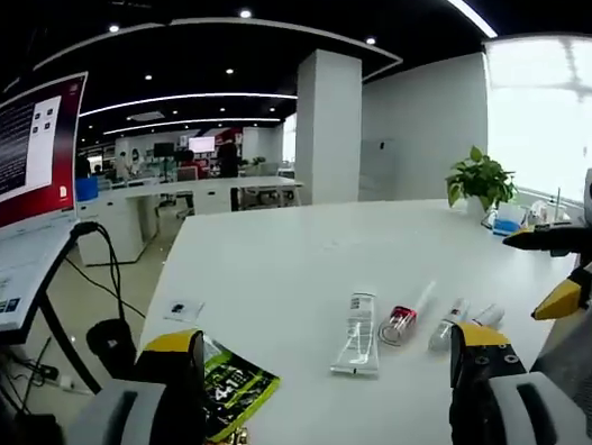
At what distance from the camera does the spot at pixel [269, 338] appear, in cm? No need to be exact. Say it as you would aloud.
Thirty-one centimetres.

Is the spot at pixel [485, 110] nearer the camera than the spot at pixel [370, 307], or is it the reverse?
The spot at pixel [370, 307].

Determine whether the spot at pixel [194, 125] or the spot at pixel [336, 242] is closer to the camera.
The spot at pixel [336, 242].

